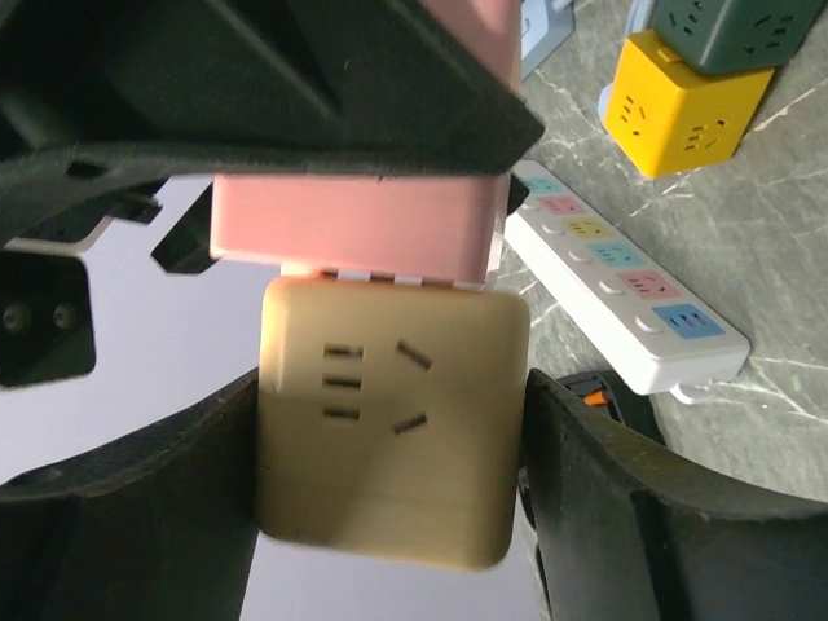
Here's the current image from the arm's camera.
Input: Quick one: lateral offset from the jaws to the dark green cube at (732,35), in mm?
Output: 153 millimetres right.
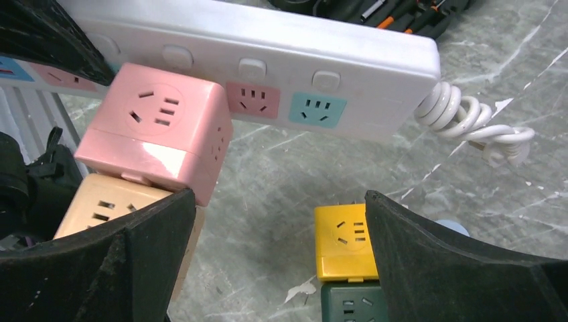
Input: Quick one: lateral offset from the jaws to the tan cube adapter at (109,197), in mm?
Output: 84 millimetres left.
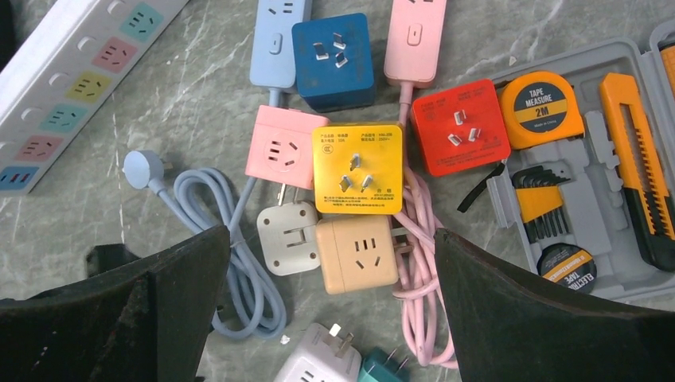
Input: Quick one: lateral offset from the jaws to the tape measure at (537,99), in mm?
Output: 160 millimetres right.
